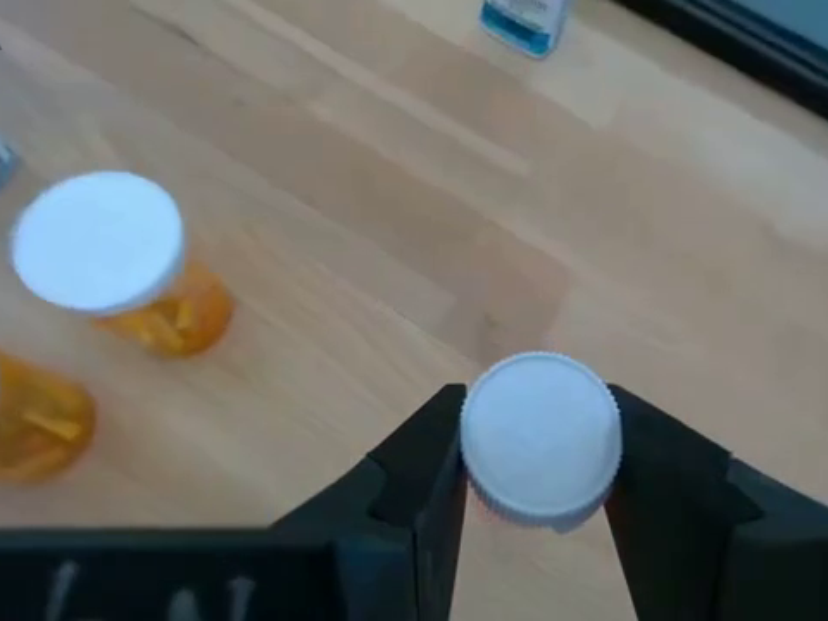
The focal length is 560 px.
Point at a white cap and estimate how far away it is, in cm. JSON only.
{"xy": [99, 233], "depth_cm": 16.1}
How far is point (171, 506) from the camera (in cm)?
19.9
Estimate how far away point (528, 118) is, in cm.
33.3
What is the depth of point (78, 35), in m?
0.313
